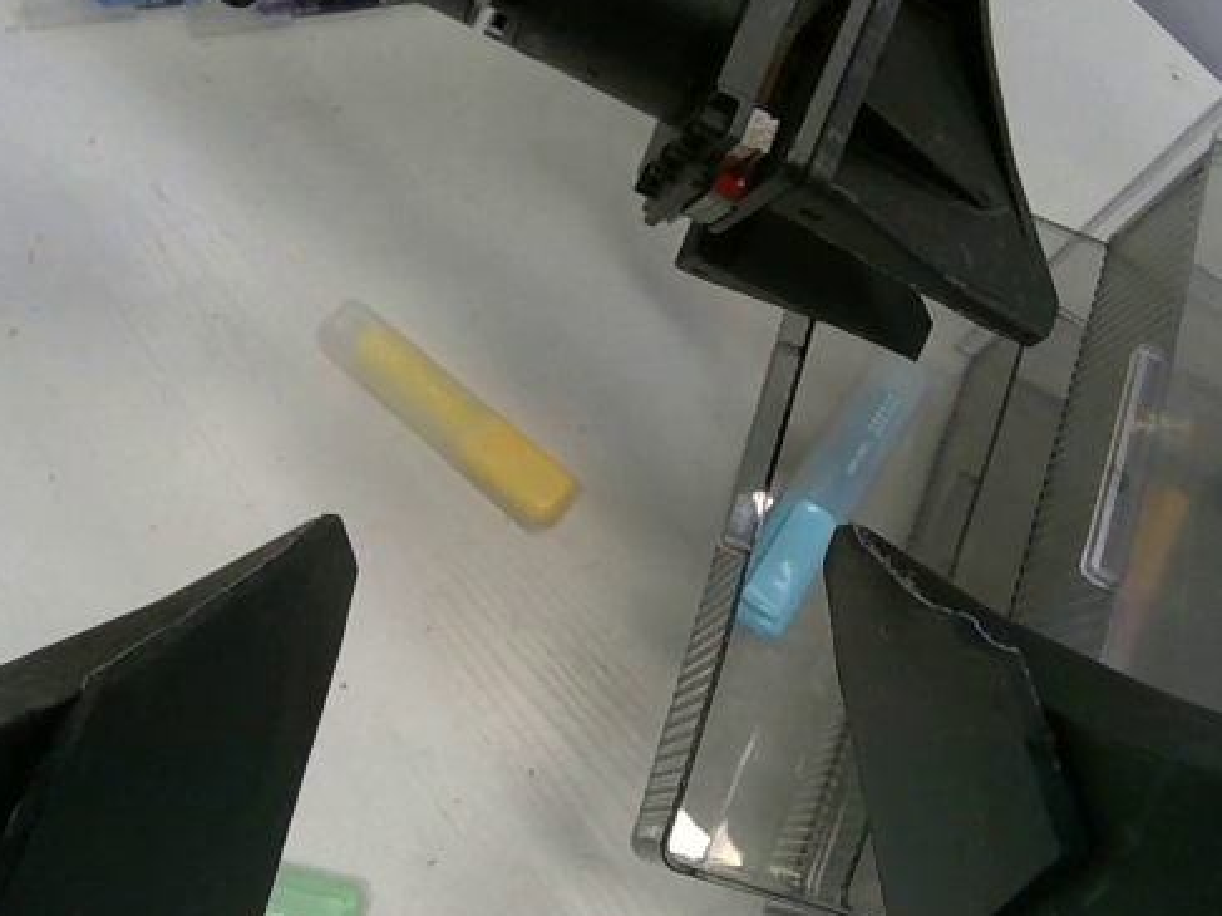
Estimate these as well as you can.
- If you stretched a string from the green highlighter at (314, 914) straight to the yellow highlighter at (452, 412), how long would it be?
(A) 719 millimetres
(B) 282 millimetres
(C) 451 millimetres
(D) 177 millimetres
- (D) 177 millimetres
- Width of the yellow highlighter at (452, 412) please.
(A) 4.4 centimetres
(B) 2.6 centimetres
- (B) 2.6 centimetres
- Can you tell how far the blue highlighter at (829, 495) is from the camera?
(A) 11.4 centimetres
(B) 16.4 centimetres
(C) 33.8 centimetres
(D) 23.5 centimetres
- (C) 33.8 centimetres
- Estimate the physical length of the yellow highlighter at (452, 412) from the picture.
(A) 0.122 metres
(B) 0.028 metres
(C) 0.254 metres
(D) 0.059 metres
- (A) 0.122 metres
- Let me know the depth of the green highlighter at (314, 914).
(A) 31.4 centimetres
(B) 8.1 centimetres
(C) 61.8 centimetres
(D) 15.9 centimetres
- (A) 31.4 centimetres
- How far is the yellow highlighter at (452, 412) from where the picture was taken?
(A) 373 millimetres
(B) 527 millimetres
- (A) 373 millimetres
